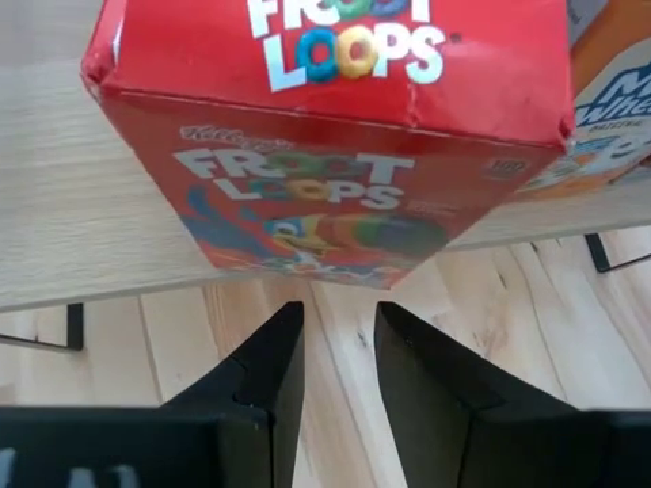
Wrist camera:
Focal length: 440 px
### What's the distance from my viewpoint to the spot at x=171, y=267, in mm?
approximately 172 millimetres

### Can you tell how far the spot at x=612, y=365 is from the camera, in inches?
approximately 13.1 inches

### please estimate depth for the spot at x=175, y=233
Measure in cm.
approximately 17.6 centimetres

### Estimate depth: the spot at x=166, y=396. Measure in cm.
approximately 29.6 centimetres

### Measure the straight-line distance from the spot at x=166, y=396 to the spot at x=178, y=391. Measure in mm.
approximately 9 millimetres

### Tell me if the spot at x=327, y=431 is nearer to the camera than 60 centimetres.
yep

